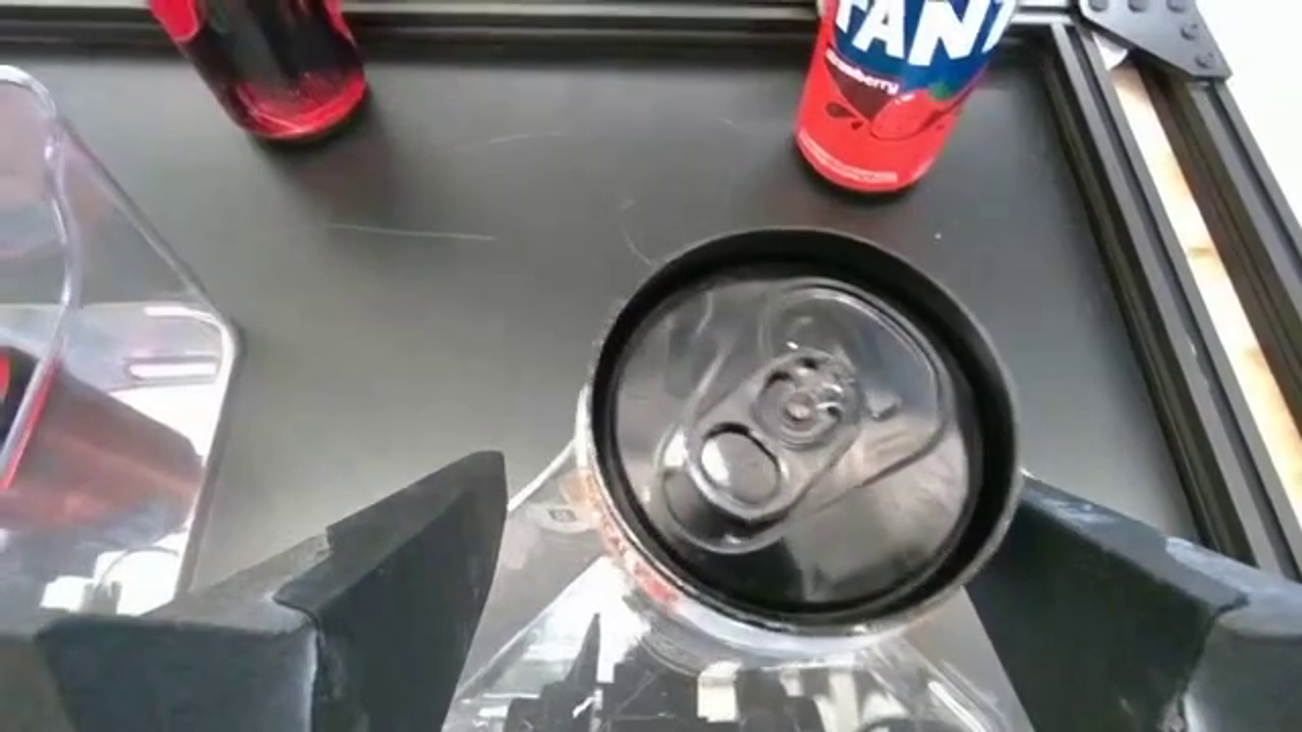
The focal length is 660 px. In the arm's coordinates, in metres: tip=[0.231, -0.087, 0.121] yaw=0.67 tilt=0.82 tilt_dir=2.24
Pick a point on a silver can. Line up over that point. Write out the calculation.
Silver can: pixel (800, 452)
Going straight down, the gripper lands at: (727, 478)
Offset right in the image ~ 0.006 m
Offset up in the image ~ -0.006 m, ignoring height (the point only appears above the landing spot because of the viewpoint)
Image right, in the arm's axes = (cos(yaw), sin(yaw)) = (cos(0.67), sin(0.67)) = (0.784, 0.621)
Image up, in the arm's axes = (-sin(yaw), cos(yaw)) = (-0.621, 0.784)
Move = offset right * image right + offset up * image up = 0.006 * (0.784, 0.621) + (-0.006) * (-0.621, 0.784) = (0.008, -0.001) m
Target = tip + move = (0.231, -0.087) + (0.008, -0.001) = (0.239, -0.088) m
Distance to move = sqrt(0.008**2 + (-0.001)**2) = 0.008 m
Lined up before moving (within 0.02 m)? 0.008 < 0.02, so yes
